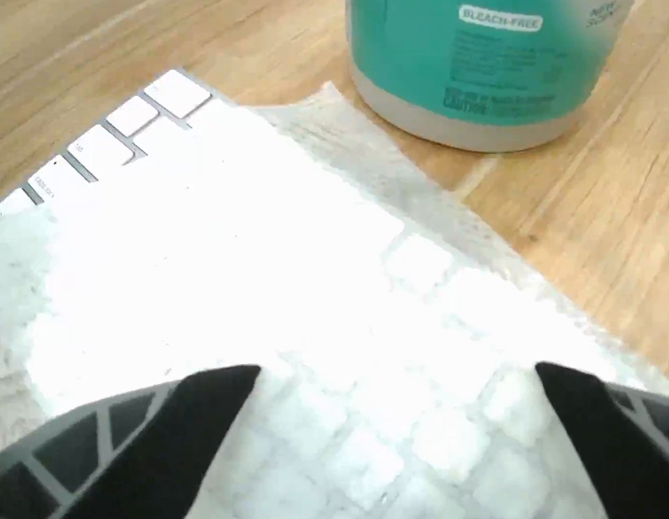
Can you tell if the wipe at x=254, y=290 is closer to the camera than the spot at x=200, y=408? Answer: Nope.
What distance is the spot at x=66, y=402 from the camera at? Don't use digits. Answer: Thirteen centimetres.
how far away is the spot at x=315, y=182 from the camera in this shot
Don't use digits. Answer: Sixteen centimetres.
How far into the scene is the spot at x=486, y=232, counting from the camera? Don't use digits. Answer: Sixteen centimetres.
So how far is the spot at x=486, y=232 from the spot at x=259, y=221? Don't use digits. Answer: Eight centimetres.
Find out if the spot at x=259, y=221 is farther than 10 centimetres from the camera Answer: Yep.
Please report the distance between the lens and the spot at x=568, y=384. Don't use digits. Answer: Ten centimetres.
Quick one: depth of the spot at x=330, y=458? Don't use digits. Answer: Twelve centimetres.
